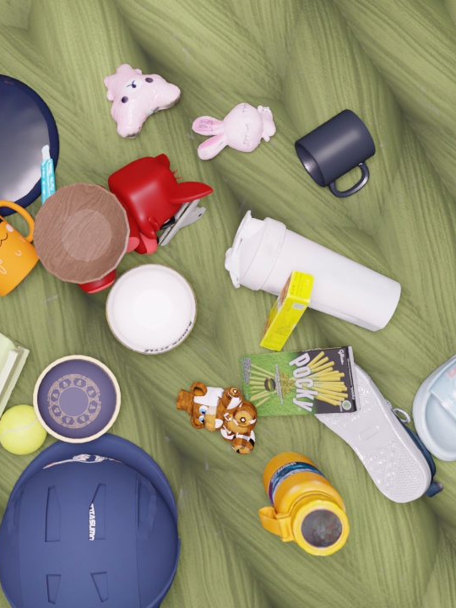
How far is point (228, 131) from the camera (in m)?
1.006
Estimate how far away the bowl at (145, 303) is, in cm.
102.3
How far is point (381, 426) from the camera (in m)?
0.963
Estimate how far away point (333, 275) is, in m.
0.957
